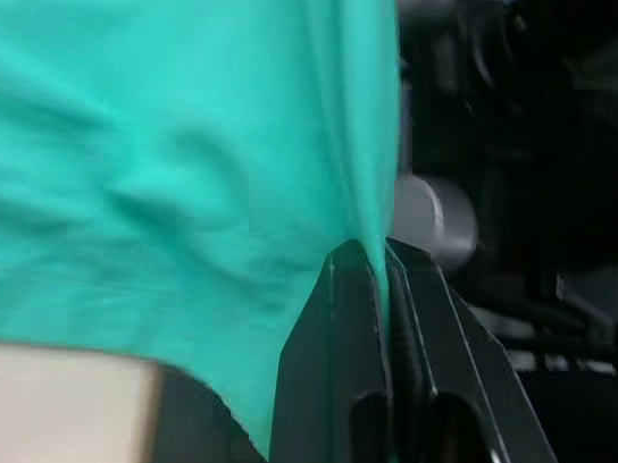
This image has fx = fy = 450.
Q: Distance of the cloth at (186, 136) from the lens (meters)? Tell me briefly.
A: Approximately 0.104 m.
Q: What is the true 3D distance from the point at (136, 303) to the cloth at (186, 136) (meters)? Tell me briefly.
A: Best guess: 0.043 m.
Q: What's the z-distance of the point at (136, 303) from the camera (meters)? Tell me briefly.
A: It's 0.112 m away.
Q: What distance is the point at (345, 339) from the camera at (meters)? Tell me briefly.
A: The point at (345, 339) sits about 0.063 m away.
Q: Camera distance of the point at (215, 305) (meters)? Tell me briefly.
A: 0.108 m or so.
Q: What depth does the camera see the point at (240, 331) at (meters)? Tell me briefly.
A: The camera is 0.105 m from the point at (240, 331).
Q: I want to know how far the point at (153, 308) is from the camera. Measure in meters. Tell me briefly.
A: 0.112 m, roughly.
